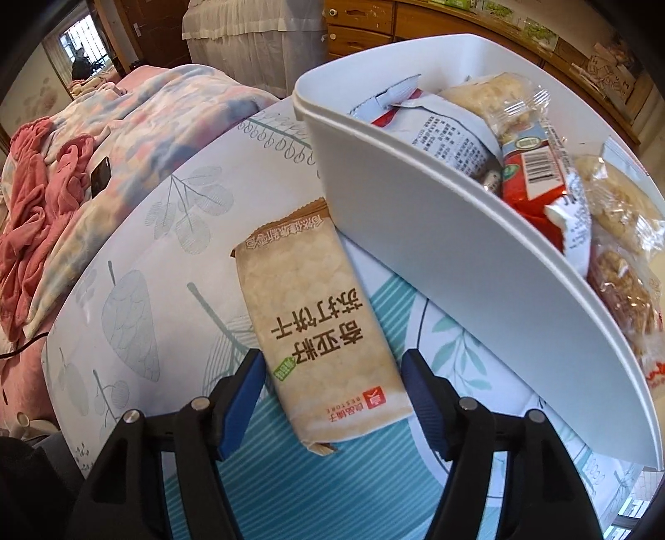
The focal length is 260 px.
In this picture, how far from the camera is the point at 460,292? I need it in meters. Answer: It's roughly 0.098 meters from the lens.
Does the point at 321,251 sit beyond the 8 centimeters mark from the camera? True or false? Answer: true
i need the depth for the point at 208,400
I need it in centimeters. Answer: It's 7.5 centimeters away.
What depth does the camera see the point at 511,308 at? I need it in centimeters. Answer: 7.5 centimeters or so.
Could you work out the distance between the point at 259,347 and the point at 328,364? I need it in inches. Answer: Approximately 1.4 inches.
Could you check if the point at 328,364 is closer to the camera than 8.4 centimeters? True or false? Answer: false
